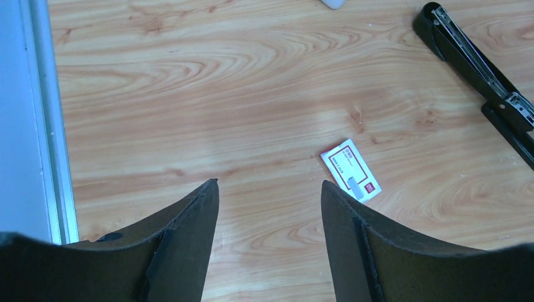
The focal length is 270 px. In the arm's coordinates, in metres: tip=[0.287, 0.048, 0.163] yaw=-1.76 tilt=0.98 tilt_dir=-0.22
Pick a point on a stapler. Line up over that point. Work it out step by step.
Stapler: at (507, 108)
Spot straight below the gripper: (264, 181)
Error right in the picture ≈ 0.274 m
Error up in the picture ≈ 0.085 m
Picture right, in the arm's axes = (cos(yaw), sin(yaw)) = (cos(-1.76), sin(-1.76)) = (-0.188, -0.982)
Picture up, in the arm's axes = (-sin(yaw), cos(yaw)) = (0.982, -0.188)
Move = error right · picture right + error up · picture up = 0.274 · (-0.188, -0.982) + 0.085 · (0.982, -0.188) = (0.032, -0.285) m
Goal = tip + move = (0.287, 0.048) + (0.032, -0.285) = (0.319, -0.237) m
Distance to move = √(0.032² + (-0.285)²) = 0.287 m
Lined up to begin with (within 0.02 m)? 0.287 ≥ 0.02, so no
